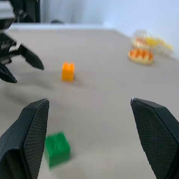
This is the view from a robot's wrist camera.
Planning a pinch grasp: is the orange-yellow cube at (68, 71) narrower than the 67 mm finger gap? Return a boolean. -> true
Measure how far the orange-yellow cube at (68, 71) and the green cube at (57, 148) are from each other. No need to be exact. -> 220 mm
what length is the orange-yellow cube at (68, 71)
No need to be exact. -> 49 mm
Which of these two is further from the camera: the green cube at (57, 148), the orange-yellow cube at (68, 71)? -> the orange-yellow cube
